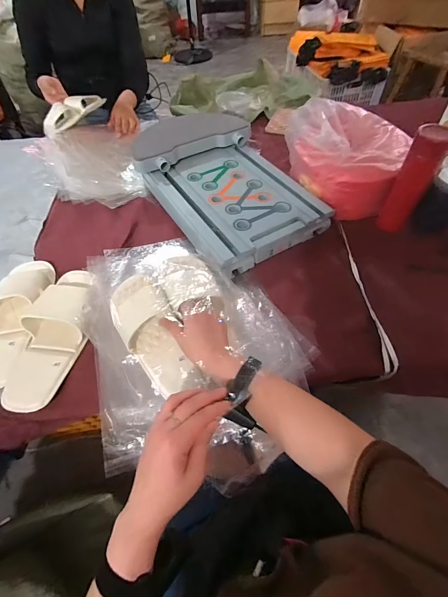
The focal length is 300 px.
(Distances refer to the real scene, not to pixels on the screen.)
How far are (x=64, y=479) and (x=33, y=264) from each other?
95.5cm

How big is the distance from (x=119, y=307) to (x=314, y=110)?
2.069 ft

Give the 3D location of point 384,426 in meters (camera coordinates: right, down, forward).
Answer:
(0.587, 0.464, 1.131)

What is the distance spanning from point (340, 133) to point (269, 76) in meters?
0.75

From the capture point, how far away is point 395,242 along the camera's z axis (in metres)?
0.69

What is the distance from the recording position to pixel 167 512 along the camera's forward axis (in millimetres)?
321

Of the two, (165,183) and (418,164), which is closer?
(418,164)

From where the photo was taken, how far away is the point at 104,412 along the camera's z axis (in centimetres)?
50.3

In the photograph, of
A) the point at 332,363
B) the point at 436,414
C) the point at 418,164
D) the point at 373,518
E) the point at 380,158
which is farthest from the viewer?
the point at 436,414

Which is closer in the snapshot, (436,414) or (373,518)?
(373,518)

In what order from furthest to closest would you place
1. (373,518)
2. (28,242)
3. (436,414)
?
(436,414), (28,242), (373,518)

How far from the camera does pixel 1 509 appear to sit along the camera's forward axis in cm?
104.6

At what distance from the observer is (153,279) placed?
1.840 feet

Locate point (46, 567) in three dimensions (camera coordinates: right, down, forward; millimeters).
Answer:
(-388, 584, 679)

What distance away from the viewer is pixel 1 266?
714 millimetres

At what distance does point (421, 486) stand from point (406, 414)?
1.00m

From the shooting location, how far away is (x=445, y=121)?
1.02 m

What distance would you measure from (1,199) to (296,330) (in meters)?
0.93

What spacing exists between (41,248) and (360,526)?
806mm

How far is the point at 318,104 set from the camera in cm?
70.9

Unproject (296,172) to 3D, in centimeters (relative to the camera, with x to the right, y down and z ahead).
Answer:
(18.5, -32.8, 76.5)

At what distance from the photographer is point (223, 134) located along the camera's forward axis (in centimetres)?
80.8

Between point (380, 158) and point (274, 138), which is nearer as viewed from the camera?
point (380, 158)
